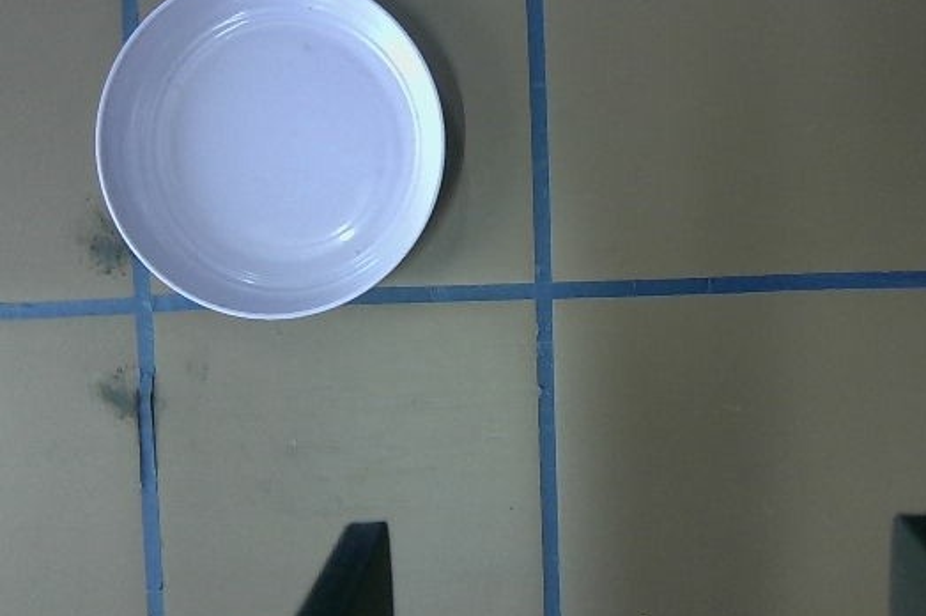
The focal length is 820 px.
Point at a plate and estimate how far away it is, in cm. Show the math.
Location: (270, 130)
Endpoints: (96, 142), (443, 142)
Apparent span = 443 − 96 = 347 px
Actual span ≈ 19.7 cm
Depth = focal length × actual span ÷ apparent span = 820 × 19.7 ÷ 347 = 46.6 cm
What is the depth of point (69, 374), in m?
0.491
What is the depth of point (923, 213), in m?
0.479
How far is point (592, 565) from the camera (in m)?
0.488
